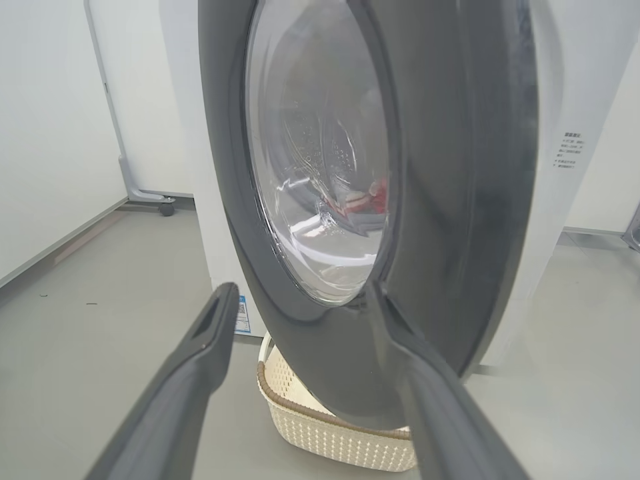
1. What's the distance to the spot at pixel x=139, y=271 from the camera position?
About 93.3 centimetres from the camera.
2. What's the distance to the spot at pixel x=65, y=461 from the camera position?
About 47.1 centimetres from the camera.
3. What's the distance to the spot at pixel x=516, y=443 from the camera position?
About 53.4 centimetres from the camera.
4. What's the distance to the spot at pixel x=267, y=376 from the camera position?
About 48.2 centimetres from the camera.
5. What's the distance to the spot at pixel x=76, y=365 from the camera position?
About 63.2 centimetres from the camera.
